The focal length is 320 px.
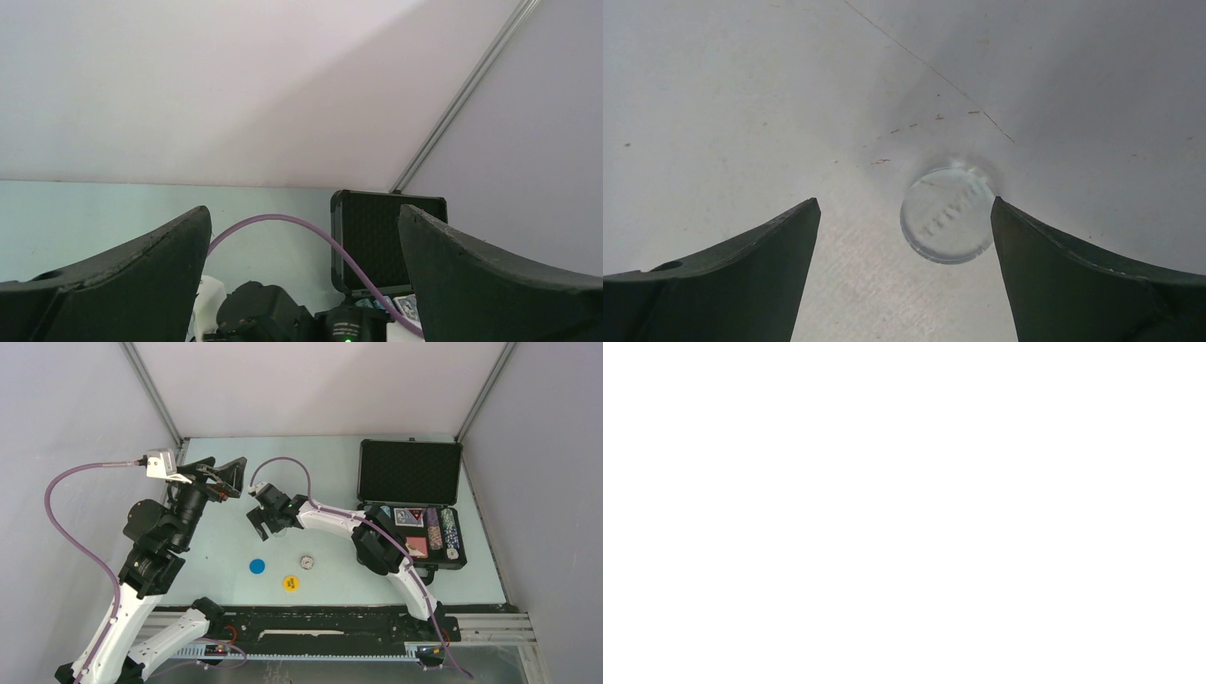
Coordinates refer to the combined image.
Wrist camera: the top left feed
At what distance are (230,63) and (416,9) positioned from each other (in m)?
0.42

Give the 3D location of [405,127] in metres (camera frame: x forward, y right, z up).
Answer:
(0.945, 0.306, 0.127)

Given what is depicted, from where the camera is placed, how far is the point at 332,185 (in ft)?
3.28

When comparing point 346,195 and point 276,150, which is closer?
point 346,195

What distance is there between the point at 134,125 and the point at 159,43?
6.89 inches

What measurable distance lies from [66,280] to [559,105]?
3.110 feet

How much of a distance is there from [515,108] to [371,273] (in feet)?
1.87

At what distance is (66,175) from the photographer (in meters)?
0.66

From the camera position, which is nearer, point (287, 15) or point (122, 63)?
point (122, 63)

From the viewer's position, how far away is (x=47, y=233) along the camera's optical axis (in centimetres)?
57.0

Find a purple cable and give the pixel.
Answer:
(288, 219)

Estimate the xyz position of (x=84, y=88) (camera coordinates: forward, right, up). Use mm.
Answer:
(570, -379, 143)

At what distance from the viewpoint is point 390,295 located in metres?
0.68

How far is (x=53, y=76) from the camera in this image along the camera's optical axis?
541 mm

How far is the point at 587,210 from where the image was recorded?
2.240 feet

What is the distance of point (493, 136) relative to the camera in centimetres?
86.1

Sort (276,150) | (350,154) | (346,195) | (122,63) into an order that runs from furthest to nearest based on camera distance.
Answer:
(350,154), (276,150), (346,195), (122,63)

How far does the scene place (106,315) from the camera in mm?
73
